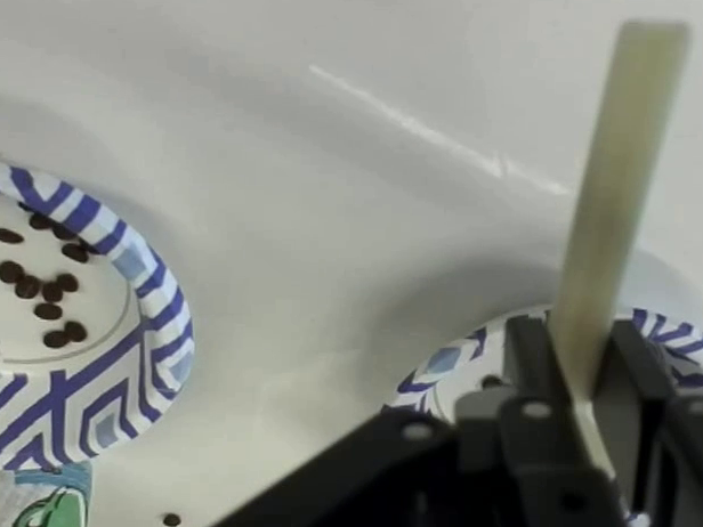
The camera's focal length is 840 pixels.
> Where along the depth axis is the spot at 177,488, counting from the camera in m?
The camera is 0.409 m from the spot at 177,488.
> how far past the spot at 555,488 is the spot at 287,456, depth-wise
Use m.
0.296 m farther.
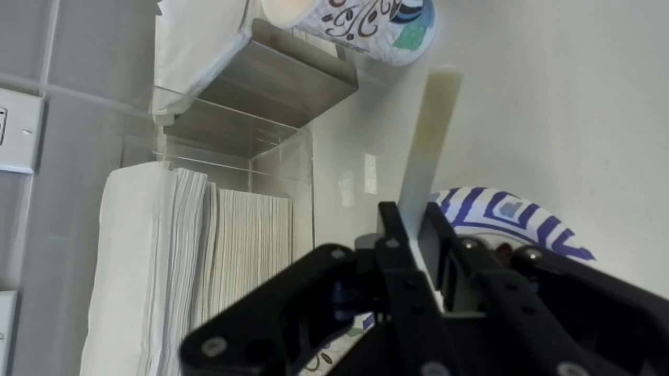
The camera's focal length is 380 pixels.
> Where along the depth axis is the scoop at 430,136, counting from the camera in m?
The camera is 0.140 m from the scoop at 430,136.
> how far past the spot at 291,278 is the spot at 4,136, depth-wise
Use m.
0.210 m farther.
